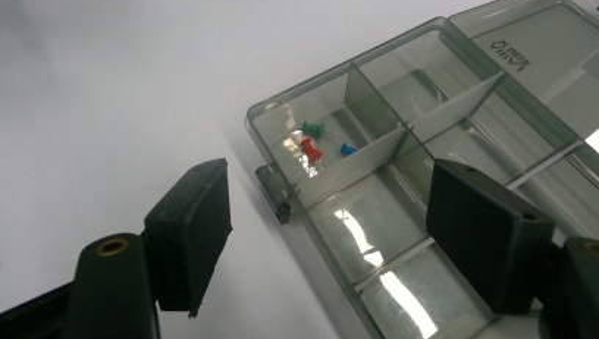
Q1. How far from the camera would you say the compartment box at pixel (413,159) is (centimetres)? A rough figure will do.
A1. That's 16 centimetres.

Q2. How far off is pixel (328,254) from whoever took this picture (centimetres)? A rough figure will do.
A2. It's about 13 centimetres away.

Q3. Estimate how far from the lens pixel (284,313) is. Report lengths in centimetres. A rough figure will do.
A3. It's 16 centimetres away.

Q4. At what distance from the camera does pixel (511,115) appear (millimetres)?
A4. Its depth is about 199 millimetres.

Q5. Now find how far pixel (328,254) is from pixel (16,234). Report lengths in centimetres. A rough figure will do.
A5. They're about 18 centimetres apart.

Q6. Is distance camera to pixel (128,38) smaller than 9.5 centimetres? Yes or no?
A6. no

